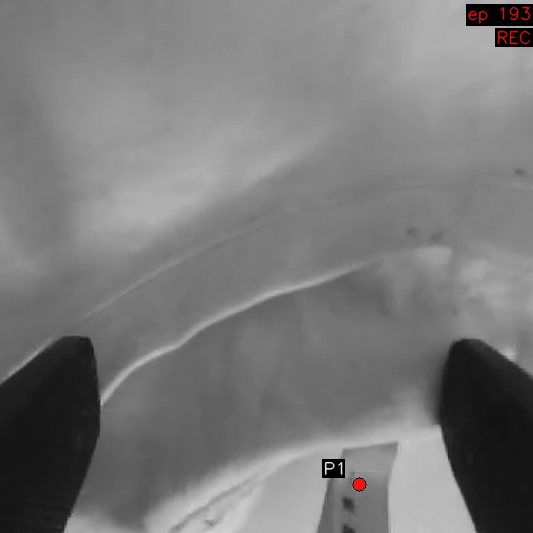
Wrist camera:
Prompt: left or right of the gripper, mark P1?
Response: right

